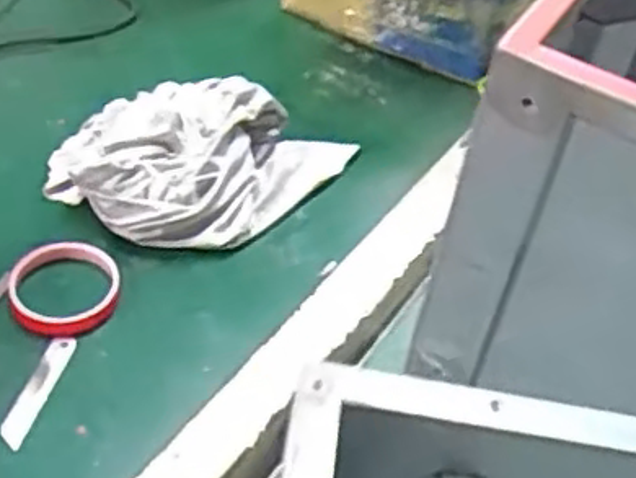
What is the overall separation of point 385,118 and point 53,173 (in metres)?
0.335

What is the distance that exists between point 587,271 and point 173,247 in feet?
1.166

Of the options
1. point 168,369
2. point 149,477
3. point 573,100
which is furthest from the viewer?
point 168,369

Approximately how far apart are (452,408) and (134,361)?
1.384 feet

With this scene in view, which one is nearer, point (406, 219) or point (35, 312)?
point (35, 312)

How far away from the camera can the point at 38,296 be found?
77.6 centimetres

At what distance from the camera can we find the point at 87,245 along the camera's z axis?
0.808 m

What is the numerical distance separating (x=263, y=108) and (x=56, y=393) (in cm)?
31.9

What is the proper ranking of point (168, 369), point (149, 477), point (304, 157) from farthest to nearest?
point (304, 157)
point (168, 369)
point (149, 477)

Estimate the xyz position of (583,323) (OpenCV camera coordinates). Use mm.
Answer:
(172, 54, 652)

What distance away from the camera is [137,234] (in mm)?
827

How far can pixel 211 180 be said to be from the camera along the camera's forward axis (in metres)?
0.825

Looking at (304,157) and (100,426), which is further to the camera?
(304,157)

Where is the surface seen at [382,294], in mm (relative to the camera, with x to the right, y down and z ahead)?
(53, 45, 829)

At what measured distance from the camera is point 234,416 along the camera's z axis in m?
0.729

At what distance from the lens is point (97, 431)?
71.0cm

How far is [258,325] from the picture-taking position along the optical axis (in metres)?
0.794

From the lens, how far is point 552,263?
0.642m

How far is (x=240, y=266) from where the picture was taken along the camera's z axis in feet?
2.758

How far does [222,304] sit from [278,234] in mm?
89

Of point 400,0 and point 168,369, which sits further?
point 400,0

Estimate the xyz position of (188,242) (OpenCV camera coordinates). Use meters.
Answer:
(-0.109, 0.002, 0.836)

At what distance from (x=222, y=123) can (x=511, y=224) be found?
30.7cm
